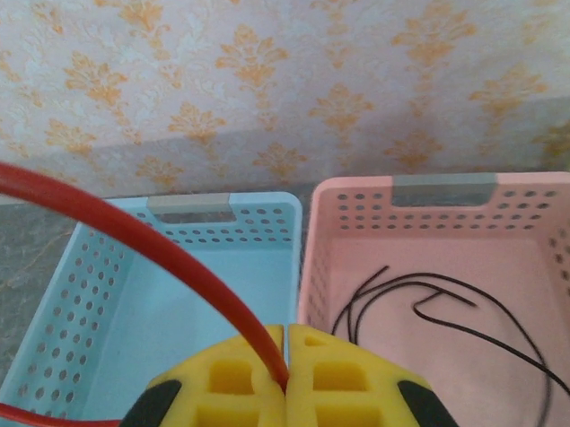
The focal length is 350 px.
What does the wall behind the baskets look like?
It is covered in pale wallpaper with a yellow-orange floral pattern.
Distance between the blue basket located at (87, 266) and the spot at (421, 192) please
Somewhere around 12.0 inches.
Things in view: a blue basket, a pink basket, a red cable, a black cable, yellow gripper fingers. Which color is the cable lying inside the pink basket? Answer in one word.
Black
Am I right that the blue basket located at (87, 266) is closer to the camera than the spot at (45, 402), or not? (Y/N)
N
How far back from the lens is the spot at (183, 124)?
Its depth is about 13.7 inches.
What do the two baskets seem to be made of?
They seem to be made of plastic.
